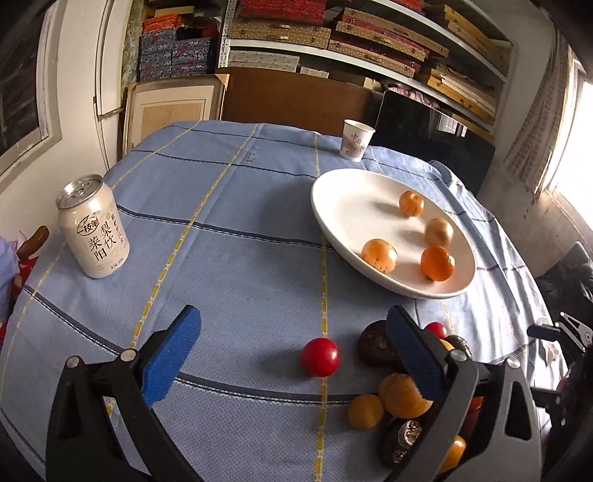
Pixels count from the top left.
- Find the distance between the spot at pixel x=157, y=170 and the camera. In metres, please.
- 0.317 metres
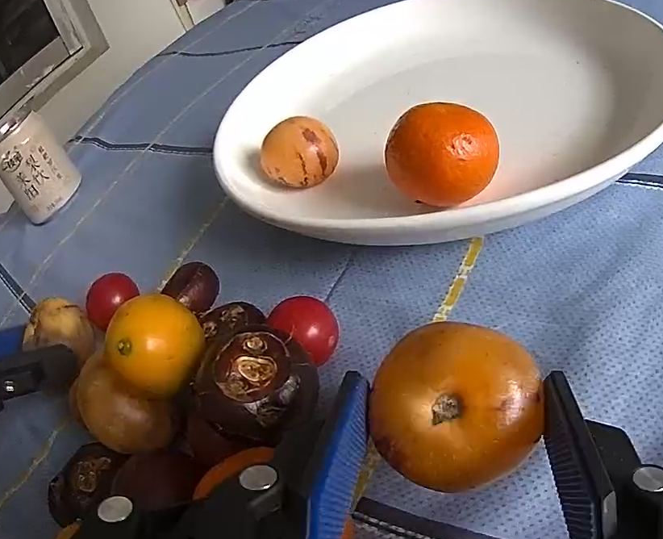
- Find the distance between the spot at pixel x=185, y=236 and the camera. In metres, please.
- 0.287 metres
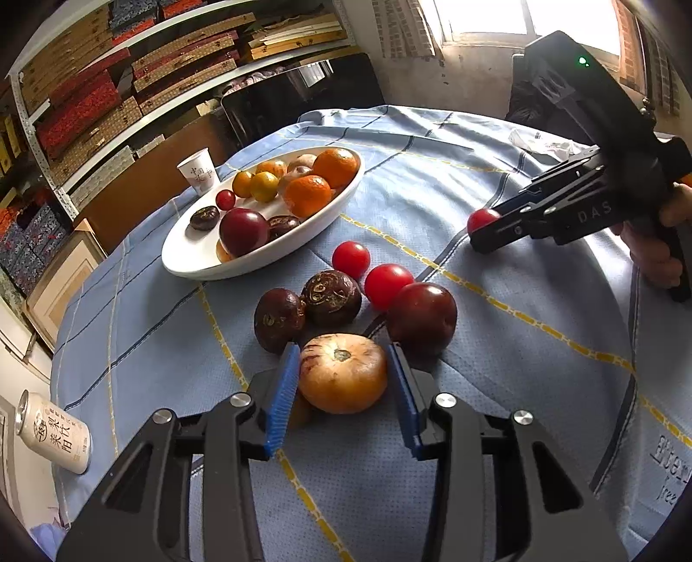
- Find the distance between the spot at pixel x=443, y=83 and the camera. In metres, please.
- 1.134 metres
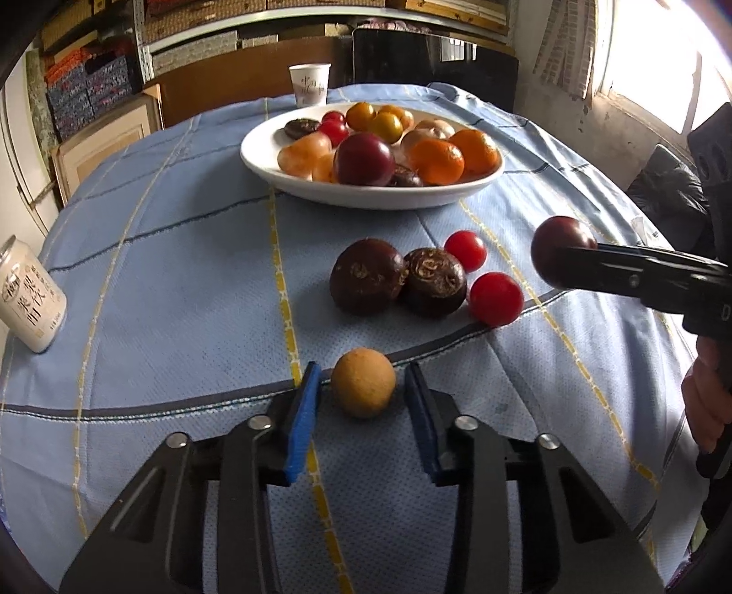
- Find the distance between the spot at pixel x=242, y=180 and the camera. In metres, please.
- 0.242 metres
